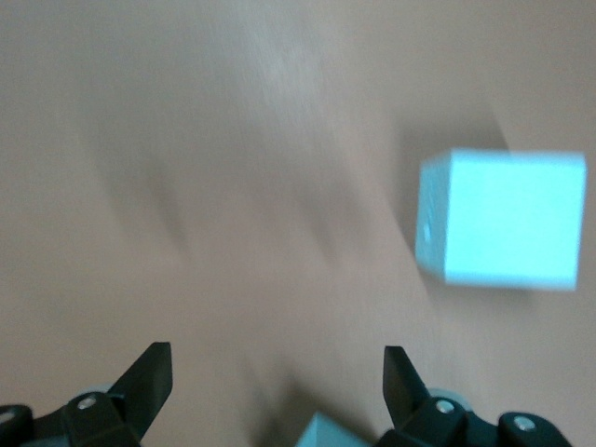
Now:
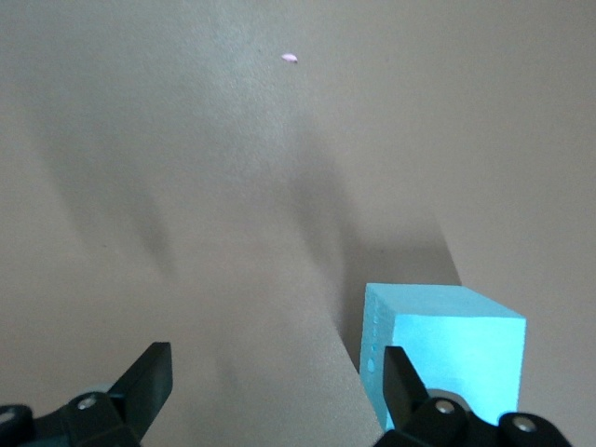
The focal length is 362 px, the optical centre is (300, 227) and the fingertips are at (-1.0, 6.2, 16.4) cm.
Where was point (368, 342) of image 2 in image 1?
[423, 216]
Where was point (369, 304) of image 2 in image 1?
[423, 180]
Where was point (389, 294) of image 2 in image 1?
[444, 161]
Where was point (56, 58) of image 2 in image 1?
out of view
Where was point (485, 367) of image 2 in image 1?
[543, 215]
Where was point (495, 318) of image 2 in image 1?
[553, 165]
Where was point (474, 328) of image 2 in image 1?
[531, 174]
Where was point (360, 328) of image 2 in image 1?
[415, 209]
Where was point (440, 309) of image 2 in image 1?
[495, 163]
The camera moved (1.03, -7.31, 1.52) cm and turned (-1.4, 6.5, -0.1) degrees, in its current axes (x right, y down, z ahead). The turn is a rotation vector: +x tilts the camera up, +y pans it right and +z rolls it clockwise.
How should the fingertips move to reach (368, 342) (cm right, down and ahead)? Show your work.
Same point in image 1: (423, 216)
Lens distortion: small
Corrected for the turn = (423, 216) rotated by (1.4, -6.5, 0.1) degrees = (379, 208)
Parallax in y = 208 - 342 = -134 px
Pixels from centre = 208 - 227 = -19 px
Depth = (focal length · move down - pixels from centre · move ahead) / parallax = (362 · (-7.31) - (-19) · 1.52) / (-134) = (-2646.22 - (-28.88)) / (-134) = -2617.34 / (-134) = 19.5 cm
Right of the camera = (x - centre x) · depth / focal length = (368 - 300) · 19.5 / 362 = 3.7 cm
Down from the camera = (y - centre y) · depth / focal length = (342 - 227) · 19.5 / 362 = 6.2 cm
Offset = (right, down, depth) - fingertips = (3.7, 6.2, 19.5) - (-1.0, 6.2, 16.4) = (4.7, 0.0, 3.1) cm
Between the fingers? no
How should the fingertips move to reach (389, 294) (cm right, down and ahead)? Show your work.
Same point in image 1: (444, 161)
Lens distortion: small
Corrected for the turn = (444, 161) rotated by (1.4, -6.5, 0.1) degrees = (399, 155)
Parallax in y = 155 - 294 = -139 px
Pixels from centre = 155 - 227 = -72 px
Depth = (focal length · move down - pixels from centre · move ahead) / parallax = (362 · (-7.31) - (-72) · 1.52) / (-139) = (-2646.22 - (-109.44)) / (-139) = -2536.78 / (-139) = 18.3 cm
Right of the camera = (x - centre x) · depth / focal length = (389 - 300) · 18.3 / 362 = 4.5 cm
Down from the camera = (y - centre y) · depth / focal length = (294 - 227) · 18.3 / 362 = 3.4 cm
Offset = (right, down, depth) - fingertips = (4.5, 3.4, 18.3) - (-1.0, 6.2, 16.4) = (5.5, -2.8, 1.9) cm
Between the fingers? no
